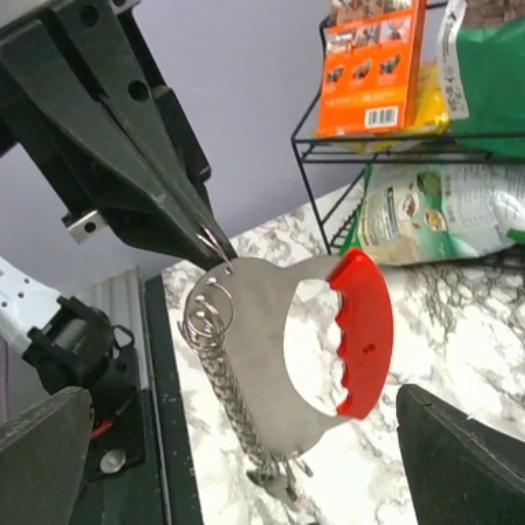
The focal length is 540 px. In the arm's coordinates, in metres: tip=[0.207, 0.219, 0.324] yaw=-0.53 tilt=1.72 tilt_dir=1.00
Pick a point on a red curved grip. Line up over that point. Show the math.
Red curved grip: pixel (363, 320)
Where the gripper would land: below the picture
Offset right in the picture ≈ 0.035 m
Offset up in the picture ≈ 0.073 m
Picture right, in the arm's axes = (cos(yaw), sin(yaw)) = (cos(-0.53), sin(-0.53)) = (0.863, -0.506)
Picture up, in the arm's axes = (-sin(yaw), cos(yaw)) = (0.506, 0.863)
Move = offset right × picture right + offset up × picture up = 0.035 × (0.863, -0.506) + 0.073 × (0.506, 0.863) = (0.067, 0.045) m
Goal = tip + move = (0.207, 0.219) + (0.067, 0.045) = (0.274, 0.264) m
Distance to move = √(0.067² + 0.045²) = 0.081 m
Lined up before moving (within 0.02 m)? 0.081 ≥ 0.02, so no
